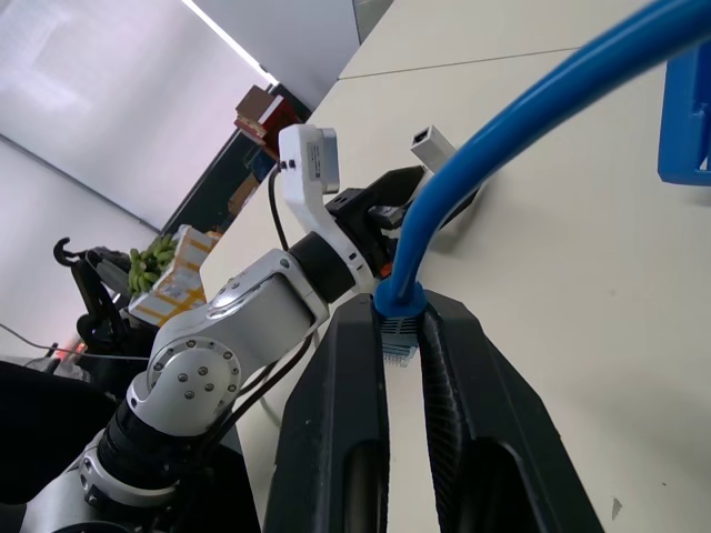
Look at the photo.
Find the distance between the spot at x=223, y=319 and the camera. Reply in plain English. The spot at x=223, y=319 has a depth from the camera of 25.2 cm.
Find the distance between the spot at x=370, y=298 and the camera. Reply in plain English. The spot at x=370, y=298 has a depth from the camera of 9.1 cm.
Find the distance between the spot at x=329, y=161 and the camera. Reply in plain English. The spot at x=329, y=161 has a depth from the camera of 27.6 cm.
